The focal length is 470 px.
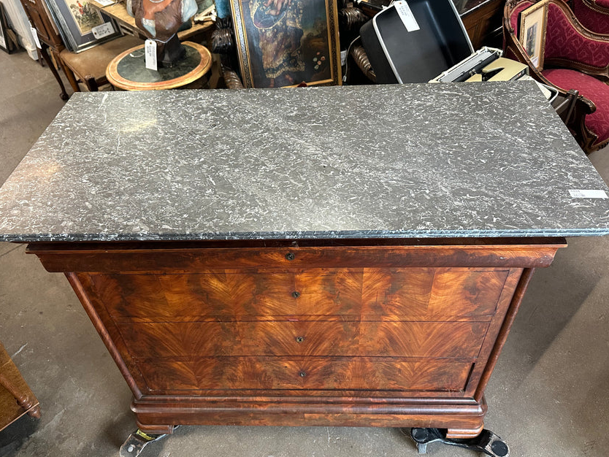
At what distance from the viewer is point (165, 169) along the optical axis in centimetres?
119

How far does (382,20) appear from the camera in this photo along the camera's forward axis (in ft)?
7.11

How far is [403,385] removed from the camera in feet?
4.91

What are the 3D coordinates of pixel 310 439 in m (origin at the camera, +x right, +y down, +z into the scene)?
(0.02, 0.78, 1.71)

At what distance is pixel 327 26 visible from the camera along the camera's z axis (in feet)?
7.90

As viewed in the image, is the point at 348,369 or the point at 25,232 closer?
the point at 25,232

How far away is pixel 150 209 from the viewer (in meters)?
1.07

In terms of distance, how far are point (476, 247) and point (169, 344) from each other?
90 centimetres

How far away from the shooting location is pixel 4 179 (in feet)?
9.48

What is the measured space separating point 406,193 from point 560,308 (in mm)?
1456

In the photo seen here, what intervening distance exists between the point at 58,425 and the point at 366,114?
160 centimetres

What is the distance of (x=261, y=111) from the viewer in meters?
1.40

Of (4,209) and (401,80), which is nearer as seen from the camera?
(4,209)

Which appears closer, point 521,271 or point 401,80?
point 521,271

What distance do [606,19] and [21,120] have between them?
4.02 metres

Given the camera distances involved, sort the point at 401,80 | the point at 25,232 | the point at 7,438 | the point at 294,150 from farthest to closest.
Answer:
the point at 401,80
the point at 7,438
the point at 294,150
the point at 25,232

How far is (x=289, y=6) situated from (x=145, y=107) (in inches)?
47.8

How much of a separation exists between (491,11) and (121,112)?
2.24m

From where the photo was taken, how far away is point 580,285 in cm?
222

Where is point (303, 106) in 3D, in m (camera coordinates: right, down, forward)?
(0.00, -0.36, 1.41)

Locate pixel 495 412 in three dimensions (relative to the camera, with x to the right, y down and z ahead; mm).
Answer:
(720, 693, 1765)

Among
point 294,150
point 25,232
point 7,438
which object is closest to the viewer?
point 25,232

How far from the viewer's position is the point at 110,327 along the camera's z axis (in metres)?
1.32
